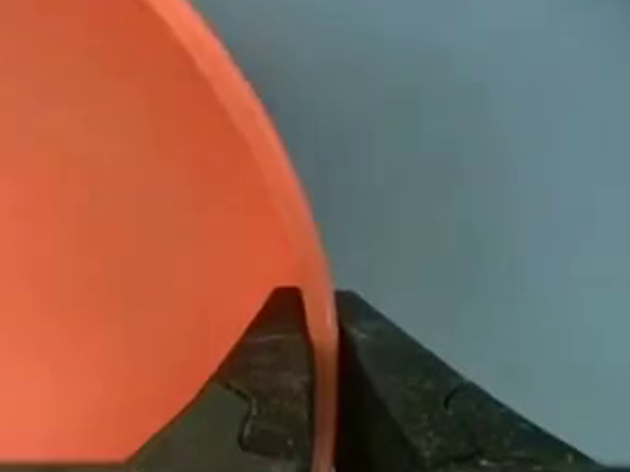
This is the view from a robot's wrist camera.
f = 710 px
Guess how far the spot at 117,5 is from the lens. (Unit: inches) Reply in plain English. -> I'd say 3.9 inches.
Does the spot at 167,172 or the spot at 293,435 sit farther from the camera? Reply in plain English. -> Farther: the spot at 167,172
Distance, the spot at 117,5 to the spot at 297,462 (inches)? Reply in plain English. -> About 2.8 inches, straight-line.
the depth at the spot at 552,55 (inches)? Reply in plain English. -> It's 6.2 inches away.
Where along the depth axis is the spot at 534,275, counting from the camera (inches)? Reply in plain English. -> Roughly 6.9 inches from the viewpoint.
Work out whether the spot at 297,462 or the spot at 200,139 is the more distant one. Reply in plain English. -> The spot at 200,139 lies farther out.
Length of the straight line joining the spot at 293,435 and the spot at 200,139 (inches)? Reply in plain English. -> Around 2.2 inches, point to point.
